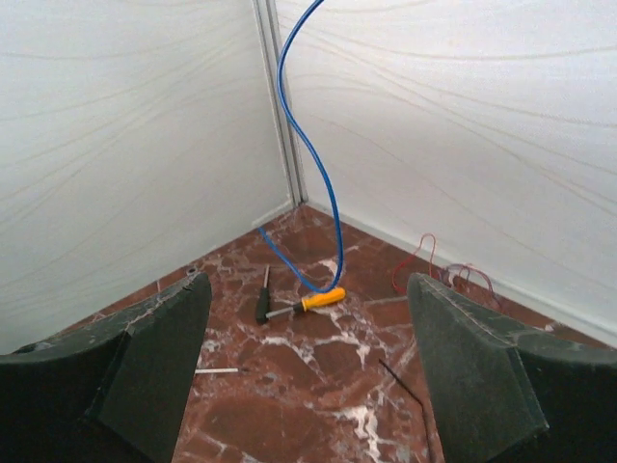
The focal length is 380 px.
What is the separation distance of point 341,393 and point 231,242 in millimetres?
432

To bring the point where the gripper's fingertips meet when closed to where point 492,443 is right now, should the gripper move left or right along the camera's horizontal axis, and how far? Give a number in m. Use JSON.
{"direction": "right", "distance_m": 0.041}

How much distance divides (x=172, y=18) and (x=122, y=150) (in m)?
0.245

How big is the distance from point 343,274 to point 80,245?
18.65 inches

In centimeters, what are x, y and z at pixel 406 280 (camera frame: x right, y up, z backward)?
(15.9, -7.6, -63.2)

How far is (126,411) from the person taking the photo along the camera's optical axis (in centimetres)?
7.5

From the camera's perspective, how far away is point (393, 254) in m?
0.694

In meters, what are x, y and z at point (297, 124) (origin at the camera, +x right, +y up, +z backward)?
(-0.029, 0.234, -0.807)

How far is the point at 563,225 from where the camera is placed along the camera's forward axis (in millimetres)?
486

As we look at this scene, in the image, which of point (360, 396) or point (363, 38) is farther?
point (363, 38)

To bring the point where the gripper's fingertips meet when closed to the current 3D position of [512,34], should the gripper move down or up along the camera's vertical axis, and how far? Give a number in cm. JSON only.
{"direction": "up", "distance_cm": 25.1}

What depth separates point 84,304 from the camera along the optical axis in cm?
70.3

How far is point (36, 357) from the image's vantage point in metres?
0.063

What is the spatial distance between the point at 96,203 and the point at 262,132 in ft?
1.194

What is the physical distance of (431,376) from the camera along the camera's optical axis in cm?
10.8

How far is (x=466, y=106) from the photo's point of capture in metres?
0.518

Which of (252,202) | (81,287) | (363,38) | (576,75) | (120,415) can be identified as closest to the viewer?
(120,415)

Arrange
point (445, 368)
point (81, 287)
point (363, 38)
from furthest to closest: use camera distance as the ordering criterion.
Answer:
point (81, 287), point (363, 38), point (445, 368)

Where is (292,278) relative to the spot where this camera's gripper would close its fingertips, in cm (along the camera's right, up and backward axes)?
(-2.7, -6.0, -53.1)

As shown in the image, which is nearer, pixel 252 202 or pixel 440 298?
pixel 440 298

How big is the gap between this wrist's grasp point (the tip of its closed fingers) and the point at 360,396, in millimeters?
372

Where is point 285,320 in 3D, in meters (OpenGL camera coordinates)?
(-0.039, -0.135, -0.594)

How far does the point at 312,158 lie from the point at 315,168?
23 millimetres

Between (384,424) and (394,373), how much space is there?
2.79 inches

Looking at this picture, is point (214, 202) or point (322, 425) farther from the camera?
point (214, 202)

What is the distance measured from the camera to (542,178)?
1.576ft

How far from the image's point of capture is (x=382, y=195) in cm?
73.0
